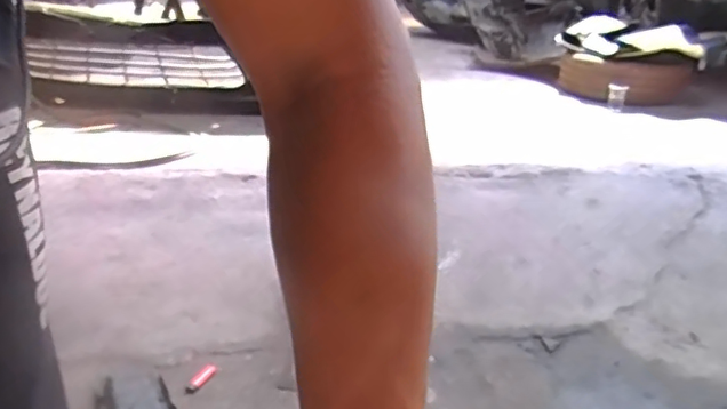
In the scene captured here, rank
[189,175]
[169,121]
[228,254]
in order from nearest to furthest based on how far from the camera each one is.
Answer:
[228,254] → [189,175] → [169,121]

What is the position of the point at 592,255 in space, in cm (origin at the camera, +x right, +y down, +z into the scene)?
(59.9, 13.3, 169.3)

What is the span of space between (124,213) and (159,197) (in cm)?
11.1

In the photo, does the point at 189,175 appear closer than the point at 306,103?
No

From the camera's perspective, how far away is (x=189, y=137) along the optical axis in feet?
7.67

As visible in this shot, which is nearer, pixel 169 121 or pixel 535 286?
pixel 535 286

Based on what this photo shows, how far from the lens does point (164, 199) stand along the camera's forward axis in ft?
5.78

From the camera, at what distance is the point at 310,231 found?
0.947ft

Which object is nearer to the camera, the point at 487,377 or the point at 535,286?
the point at 487,377

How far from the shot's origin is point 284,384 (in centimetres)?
129.3

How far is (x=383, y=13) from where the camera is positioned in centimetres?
26.9

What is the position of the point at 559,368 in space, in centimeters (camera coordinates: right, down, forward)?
(41.0, 34.4, 135.4)

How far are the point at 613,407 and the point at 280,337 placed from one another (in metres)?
0.69

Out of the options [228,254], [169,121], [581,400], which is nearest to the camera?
[581,400]

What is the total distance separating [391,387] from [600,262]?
1509 mm

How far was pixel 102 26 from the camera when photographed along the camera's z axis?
2.22 meters

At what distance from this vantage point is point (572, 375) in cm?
133.1

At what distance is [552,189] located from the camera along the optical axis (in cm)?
185.5

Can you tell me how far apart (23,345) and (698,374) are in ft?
4.23

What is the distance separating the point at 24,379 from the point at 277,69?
14.46 inches

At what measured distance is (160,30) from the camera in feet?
7.63

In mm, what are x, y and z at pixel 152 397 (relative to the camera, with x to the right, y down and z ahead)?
(-378, 345, 1138)

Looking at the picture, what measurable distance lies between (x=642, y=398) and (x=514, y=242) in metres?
0.53
